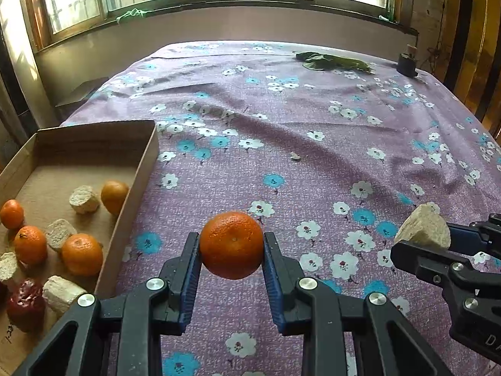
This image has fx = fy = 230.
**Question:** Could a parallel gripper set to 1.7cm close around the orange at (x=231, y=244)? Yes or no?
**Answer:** No.

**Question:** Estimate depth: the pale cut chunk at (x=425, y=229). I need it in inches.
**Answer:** 4in.

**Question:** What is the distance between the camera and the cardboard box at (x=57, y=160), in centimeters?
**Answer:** 25cm.

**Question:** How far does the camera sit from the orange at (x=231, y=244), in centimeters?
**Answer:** 10cm.

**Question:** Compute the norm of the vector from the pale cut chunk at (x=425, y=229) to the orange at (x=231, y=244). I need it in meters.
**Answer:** 0.11m.

